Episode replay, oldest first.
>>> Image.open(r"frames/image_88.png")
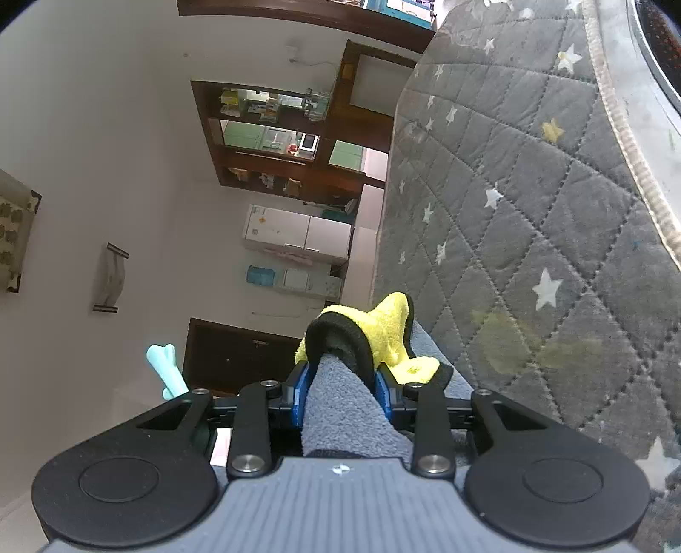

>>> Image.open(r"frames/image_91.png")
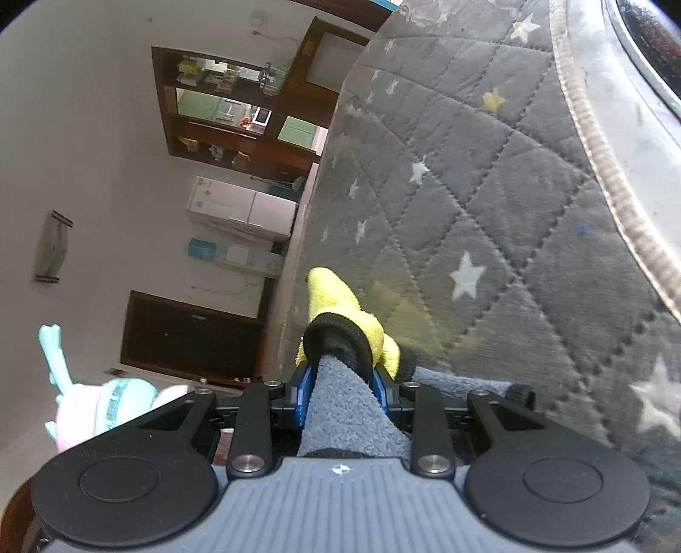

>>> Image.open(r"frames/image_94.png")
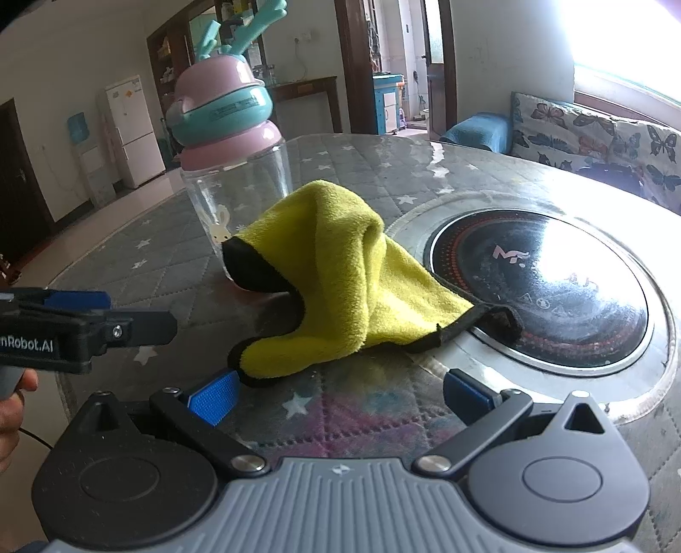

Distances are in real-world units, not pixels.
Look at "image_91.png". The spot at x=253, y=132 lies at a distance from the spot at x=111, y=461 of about four hundred seventy-one centimetres.
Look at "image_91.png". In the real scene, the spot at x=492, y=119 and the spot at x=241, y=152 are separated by four hundred sixty-one centimetres, point to point.
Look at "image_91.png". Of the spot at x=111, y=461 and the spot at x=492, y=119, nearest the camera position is the spot at x=111, y=461.
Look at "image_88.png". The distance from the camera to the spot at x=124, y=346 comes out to three hundred forty-five centimetres.
